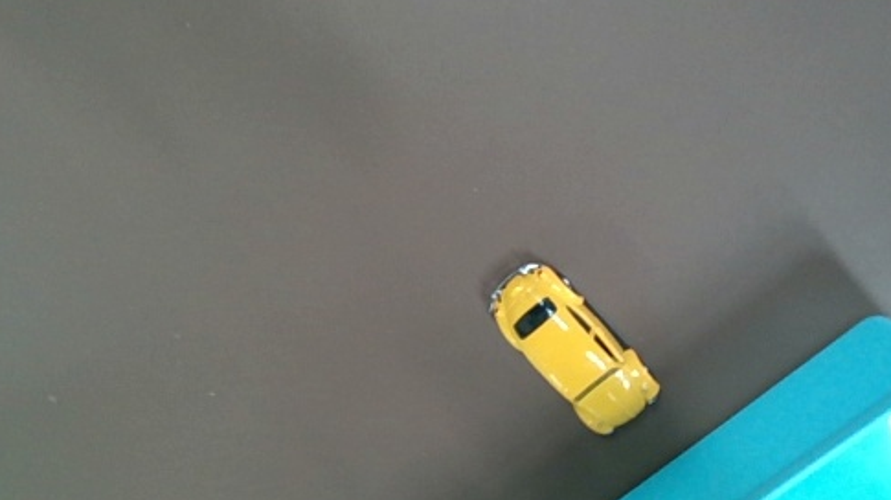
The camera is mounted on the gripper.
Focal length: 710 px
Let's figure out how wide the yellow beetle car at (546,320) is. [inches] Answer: 1.8 inches
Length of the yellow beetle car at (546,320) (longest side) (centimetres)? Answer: 10.5 centimetres
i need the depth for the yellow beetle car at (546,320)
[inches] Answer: 15.1 inches
